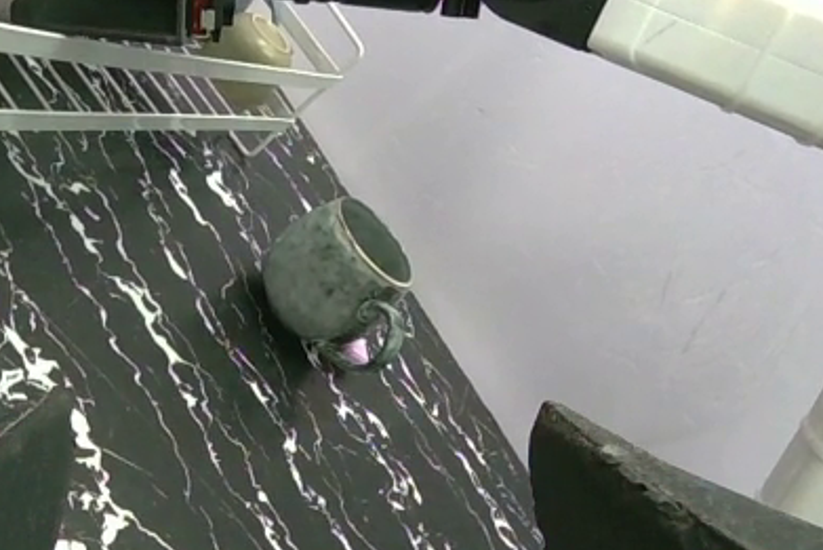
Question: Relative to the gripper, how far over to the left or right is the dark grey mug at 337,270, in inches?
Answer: right: 0.8 in

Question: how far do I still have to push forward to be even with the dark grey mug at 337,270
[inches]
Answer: 11.7 in

